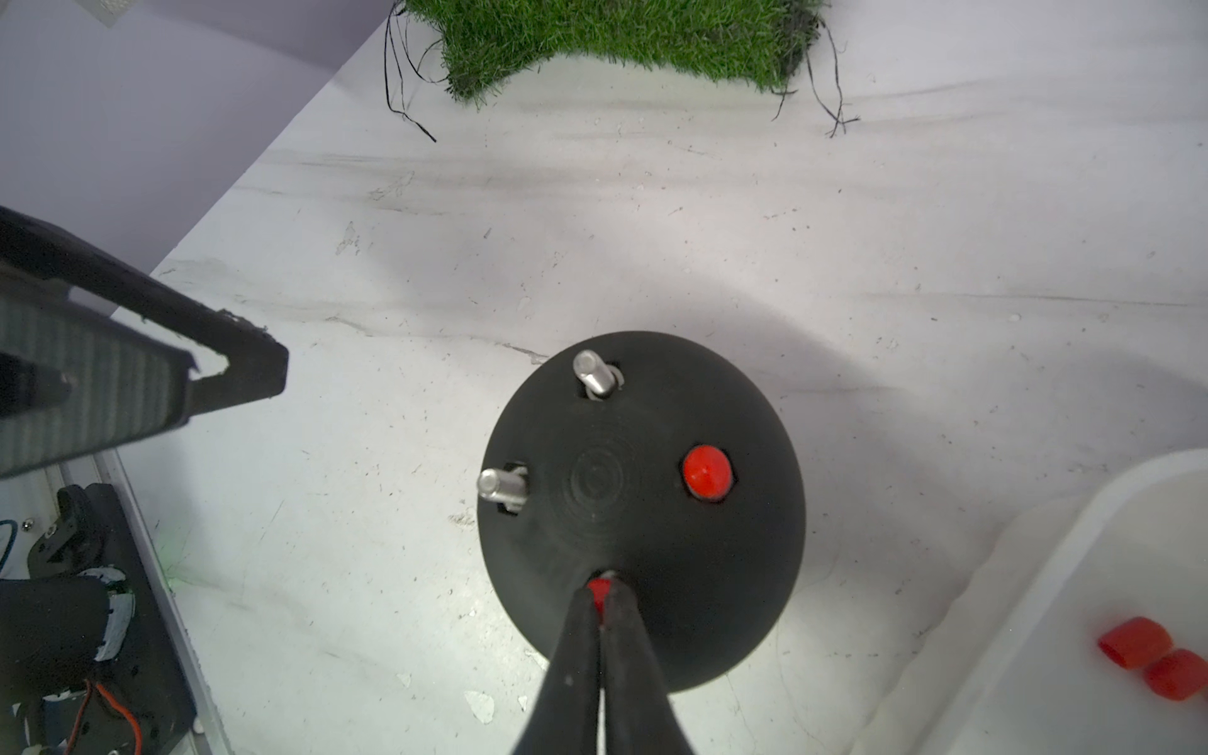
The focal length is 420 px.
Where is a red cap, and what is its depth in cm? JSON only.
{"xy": [706, 465], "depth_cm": 10.5}
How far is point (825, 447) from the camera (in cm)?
20.9
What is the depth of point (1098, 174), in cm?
21.5
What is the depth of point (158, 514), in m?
0.306
